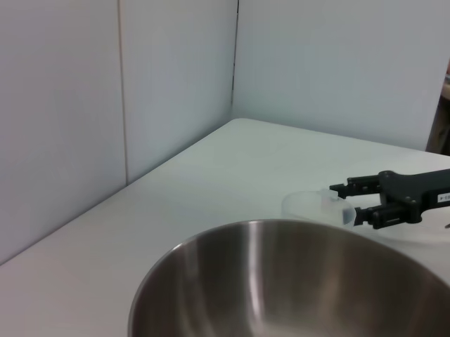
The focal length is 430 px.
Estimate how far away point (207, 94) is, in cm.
79.9
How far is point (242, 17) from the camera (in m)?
0.855
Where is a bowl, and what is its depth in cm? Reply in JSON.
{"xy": [281, 281], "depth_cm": 37.1}
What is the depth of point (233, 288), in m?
0.359
